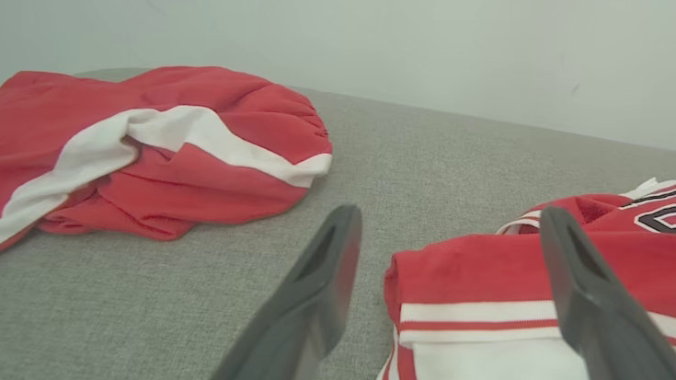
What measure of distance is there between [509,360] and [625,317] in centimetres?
11.8

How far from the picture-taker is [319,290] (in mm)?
84

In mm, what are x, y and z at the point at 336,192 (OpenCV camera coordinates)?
(0, 2, 298)

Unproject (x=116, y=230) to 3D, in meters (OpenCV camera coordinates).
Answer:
(-0.117, 0.022, 0.265)

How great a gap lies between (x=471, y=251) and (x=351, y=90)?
481 millimetres

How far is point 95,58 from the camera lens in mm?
687

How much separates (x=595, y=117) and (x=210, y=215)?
569 mm

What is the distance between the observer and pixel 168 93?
323mm

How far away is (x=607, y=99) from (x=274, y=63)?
47.6 cm

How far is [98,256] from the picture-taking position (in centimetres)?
25.1

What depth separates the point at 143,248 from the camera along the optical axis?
0.833 ft

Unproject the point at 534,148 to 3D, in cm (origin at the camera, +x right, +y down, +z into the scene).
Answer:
(17.8, -3.9, 37.9)

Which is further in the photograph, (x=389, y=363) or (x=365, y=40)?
(x=365, y=40)

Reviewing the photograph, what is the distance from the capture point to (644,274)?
17.9cm

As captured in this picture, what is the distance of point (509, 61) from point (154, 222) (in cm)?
50.2

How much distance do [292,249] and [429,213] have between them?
90mm

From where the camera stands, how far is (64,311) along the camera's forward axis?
0.224m

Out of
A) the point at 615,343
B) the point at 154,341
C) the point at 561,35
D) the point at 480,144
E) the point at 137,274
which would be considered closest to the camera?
the point at 615,343

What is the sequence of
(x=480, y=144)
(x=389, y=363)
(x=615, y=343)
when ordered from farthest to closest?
(x=480, y=144), (x=389, y=363), (x=615, y=343)

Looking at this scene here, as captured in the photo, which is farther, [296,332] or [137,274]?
[137,274]

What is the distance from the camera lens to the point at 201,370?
199 millimetres

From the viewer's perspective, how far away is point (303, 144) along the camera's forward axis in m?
0.297

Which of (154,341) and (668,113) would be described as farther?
(668,113)
